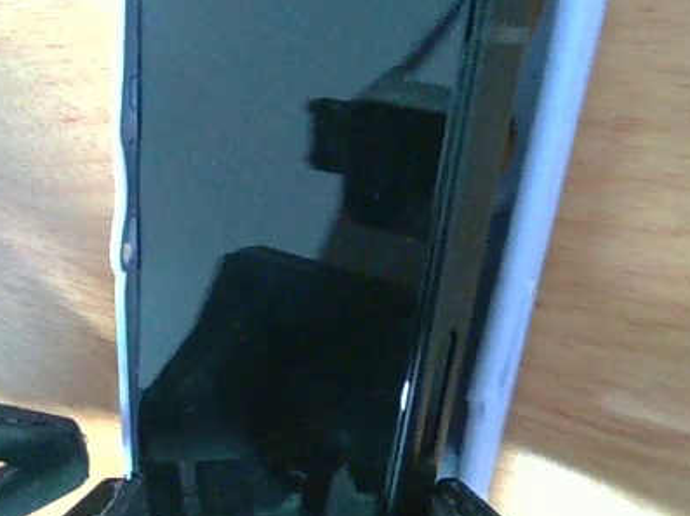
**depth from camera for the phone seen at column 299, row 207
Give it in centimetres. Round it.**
9

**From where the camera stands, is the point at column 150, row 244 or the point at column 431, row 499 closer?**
point at column 431, row 499

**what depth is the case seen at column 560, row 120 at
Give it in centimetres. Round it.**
9

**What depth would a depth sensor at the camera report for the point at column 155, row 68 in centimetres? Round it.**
11

